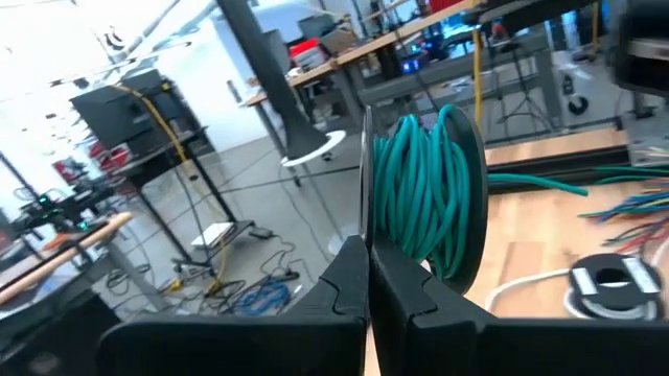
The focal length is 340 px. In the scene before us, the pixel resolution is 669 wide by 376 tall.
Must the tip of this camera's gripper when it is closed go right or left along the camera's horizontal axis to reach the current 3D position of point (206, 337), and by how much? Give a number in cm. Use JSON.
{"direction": "left", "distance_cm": 2.3}

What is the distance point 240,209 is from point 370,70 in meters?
1.978

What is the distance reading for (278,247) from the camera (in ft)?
8.173

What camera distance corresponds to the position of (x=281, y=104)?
1774mm

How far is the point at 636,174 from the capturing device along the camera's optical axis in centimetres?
44.0

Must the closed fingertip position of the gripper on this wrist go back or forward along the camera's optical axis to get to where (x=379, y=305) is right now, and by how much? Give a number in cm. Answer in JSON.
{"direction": "back", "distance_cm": 2.8}

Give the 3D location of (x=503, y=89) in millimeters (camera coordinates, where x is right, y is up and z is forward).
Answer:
(999, 614, 2024)

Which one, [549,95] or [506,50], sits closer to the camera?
[506,50]

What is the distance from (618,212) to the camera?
40.1 cm

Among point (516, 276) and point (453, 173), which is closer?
point (453, 173)

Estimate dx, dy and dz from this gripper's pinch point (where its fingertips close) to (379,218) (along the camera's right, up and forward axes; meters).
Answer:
(0.004, 0.010, 0.004)

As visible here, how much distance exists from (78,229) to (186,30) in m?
4.805

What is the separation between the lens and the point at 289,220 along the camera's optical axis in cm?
281.9

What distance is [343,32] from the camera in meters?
2.578

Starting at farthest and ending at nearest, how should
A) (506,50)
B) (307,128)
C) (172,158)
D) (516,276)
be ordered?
(172,158), (307,128), (506,50), (516,276)

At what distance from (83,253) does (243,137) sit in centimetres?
467.3

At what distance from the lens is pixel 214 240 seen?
2.607m

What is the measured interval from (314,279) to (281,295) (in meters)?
0.200

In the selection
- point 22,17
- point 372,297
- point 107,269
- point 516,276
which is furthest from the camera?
point 22,17

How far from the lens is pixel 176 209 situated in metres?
4.045

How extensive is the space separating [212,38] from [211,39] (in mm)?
25

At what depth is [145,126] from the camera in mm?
2293

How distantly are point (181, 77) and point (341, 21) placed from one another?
10.921 feet

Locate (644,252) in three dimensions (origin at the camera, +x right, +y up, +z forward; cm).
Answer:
(31.8, -6.3, 34.6)

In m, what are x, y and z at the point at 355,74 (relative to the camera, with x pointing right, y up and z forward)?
(0.138, 0.859, 2.489)

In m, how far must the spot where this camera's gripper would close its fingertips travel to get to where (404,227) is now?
0.016
